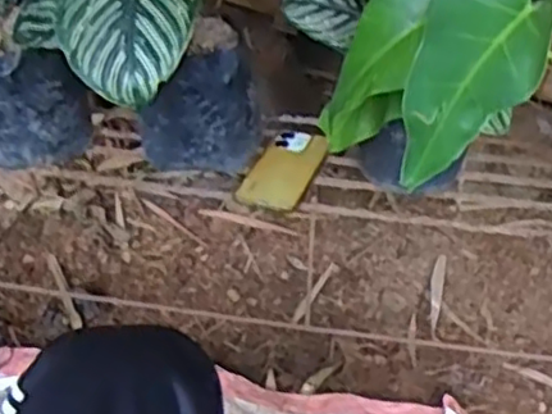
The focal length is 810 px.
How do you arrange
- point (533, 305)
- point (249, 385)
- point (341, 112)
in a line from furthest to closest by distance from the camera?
point (533, 305) → point (249, 385) → point (341, 112)

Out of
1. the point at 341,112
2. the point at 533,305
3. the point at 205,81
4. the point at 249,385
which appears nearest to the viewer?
the point at 341,112

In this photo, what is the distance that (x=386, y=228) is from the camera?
4.697 feet

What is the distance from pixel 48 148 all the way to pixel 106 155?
0.555 metres

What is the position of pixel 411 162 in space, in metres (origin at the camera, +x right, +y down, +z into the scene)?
(0.098, -0.032, 0.582)

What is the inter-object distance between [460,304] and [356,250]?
21.4cm

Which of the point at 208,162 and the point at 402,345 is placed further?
the point at 402,345

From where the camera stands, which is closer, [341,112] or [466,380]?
[341,112]

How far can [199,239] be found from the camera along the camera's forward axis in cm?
141.1

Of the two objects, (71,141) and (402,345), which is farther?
(402,345)

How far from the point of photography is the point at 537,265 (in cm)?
133.4

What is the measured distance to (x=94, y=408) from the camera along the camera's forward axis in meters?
0.462

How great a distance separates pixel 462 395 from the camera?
1.089 m

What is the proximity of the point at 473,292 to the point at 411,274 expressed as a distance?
0.105 meters

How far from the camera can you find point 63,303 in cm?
124.3

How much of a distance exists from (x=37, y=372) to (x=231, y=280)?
804 mm

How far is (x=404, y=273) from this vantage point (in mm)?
1322

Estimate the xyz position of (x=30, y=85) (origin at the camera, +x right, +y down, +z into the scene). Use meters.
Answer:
(-0.286, -0.141, 0.979)

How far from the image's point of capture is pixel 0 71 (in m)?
0.956

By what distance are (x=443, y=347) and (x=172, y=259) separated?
18.75 inches

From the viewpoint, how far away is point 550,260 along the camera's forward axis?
134.4 centimetres

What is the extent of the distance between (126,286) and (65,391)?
2.759 feet

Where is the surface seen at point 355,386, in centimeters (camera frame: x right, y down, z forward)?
(10.8, 24.5, 109.4)
